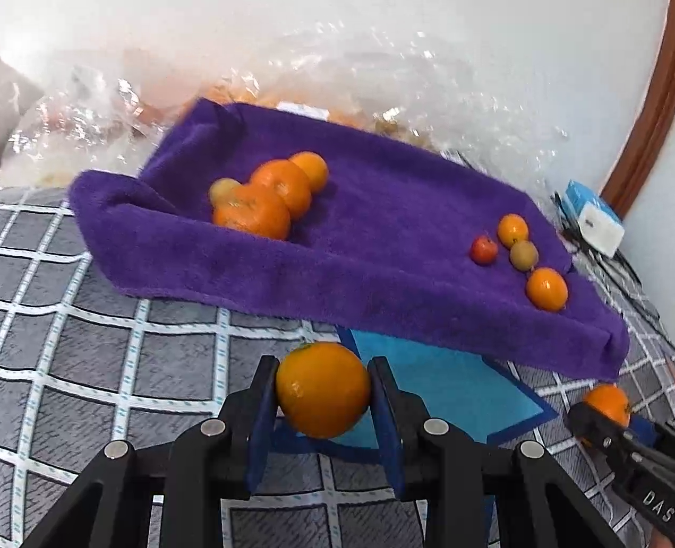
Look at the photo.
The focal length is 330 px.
Operator: Judging from the image, how far is the surface at (381, 58) from the surface at (145, 58) in centimeters? Leave out the unit.
Robot: 27.8
Operator: Judging from the image, how far is the surface at (523, 237) from the surface at (580, 253) in centimeters? Leave out the unit.
Robot: 18.9
Operator: Judging from the image, how far is the surface at (553, 154) from the surface at (144, 275) in centimeters? Leave out the unit.
Robot: 51.5
Operator: What depth does the camera see the surface at (144, 275) at in centimeters? Leave out the unit.
Robot: 13.8
Operator: Does the surface at (523, 237) appear closer to the camera than the surface at (381, 58) in this picture? Reply YES or NO.
Robot: YES
